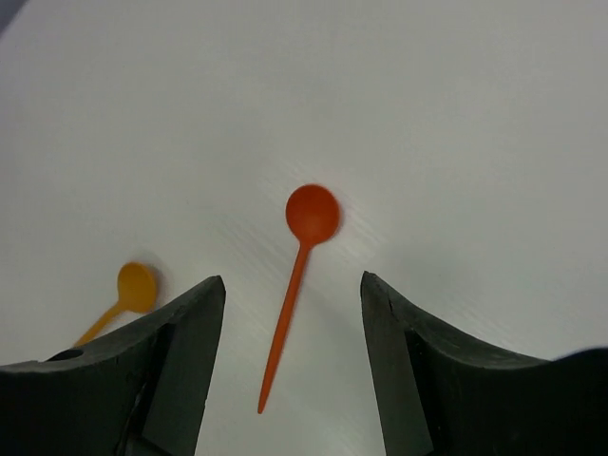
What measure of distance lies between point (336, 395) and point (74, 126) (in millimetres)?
338

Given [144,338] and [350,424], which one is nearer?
[144,338]

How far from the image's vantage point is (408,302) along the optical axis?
107 millimetres

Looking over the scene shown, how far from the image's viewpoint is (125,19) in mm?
350

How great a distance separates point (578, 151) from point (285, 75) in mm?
226

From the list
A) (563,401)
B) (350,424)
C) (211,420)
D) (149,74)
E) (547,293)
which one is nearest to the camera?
(563,401)

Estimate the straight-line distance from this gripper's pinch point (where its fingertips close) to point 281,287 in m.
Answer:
0.15

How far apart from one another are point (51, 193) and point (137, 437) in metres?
0.36

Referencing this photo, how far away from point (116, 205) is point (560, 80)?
371mm

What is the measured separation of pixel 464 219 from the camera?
0.27 meters

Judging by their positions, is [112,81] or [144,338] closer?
[144,338]

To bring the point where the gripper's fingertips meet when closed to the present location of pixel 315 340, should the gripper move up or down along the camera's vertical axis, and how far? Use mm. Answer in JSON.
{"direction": "down", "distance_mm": 65}

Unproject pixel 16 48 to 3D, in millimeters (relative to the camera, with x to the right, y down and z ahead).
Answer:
(-292, -184, 376)

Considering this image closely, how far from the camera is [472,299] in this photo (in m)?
0.27

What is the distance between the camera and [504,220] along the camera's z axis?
0.875ft

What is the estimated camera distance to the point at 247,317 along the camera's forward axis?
30.2 centimetres

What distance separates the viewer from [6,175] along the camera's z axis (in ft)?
1.21

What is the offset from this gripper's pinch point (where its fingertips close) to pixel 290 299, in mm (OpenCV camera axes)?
(-7, 34, 142)

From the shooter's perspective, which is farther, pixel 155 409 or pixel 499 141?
pixel 499 141

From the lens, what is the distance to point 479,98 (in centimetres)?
27.7

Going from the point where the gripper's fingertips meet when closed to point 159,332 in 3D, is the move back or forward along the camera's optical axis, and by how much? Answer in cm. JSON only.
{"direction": "back", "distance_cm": 6.3}

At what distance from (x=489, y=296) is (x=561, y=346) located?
56mm

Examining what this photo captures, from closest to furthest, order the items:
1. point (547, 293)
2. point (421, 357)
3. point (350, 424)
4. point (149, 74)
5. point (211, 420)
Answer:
point (421, 357)
point (547, 293)
point (350, 424)
point (211, 420)
point (149, 74)

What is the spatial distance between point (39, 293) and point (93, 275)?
0.06m

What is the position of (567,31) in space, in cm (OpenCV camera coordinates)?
(18.9, -14.3, 26.8)

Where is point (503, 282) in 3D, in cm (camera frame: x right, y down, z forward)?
(14.0, 3.7, 26.4)

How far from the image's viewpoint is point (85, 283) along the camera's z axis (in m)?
0.34
